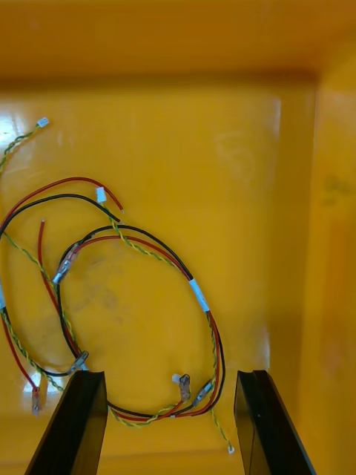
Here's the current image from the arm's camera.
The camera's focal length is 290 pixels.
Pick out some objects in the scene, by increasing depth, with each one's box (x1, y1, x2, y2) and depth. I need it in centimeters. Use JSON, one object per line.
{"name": "yellow plastic bin", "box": [0, 0, 356, 475], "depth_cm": 17.4}
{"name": "red and black wire harness", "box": [0, 177, 225, 422], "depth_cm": 18.6}

